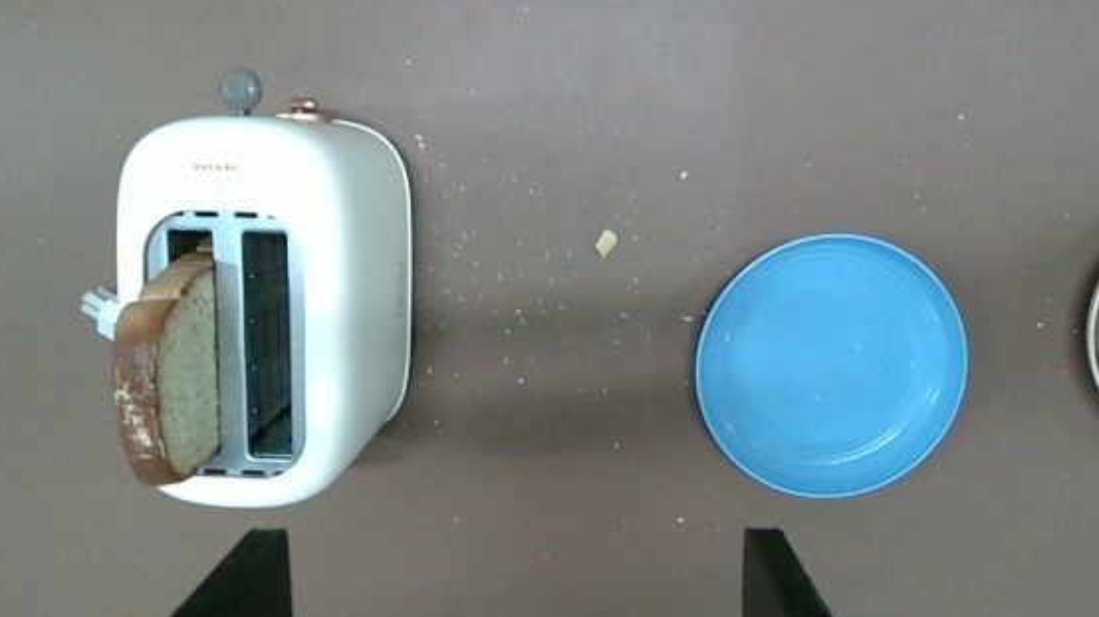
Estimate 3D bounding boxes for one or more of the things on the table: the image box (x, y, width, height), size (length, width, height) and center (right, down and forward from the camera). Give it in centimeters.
blue plate: [696, 234, 272, 264], [19.5, 19.0, 1.8], [20.8, 4.4, 57.1] cm

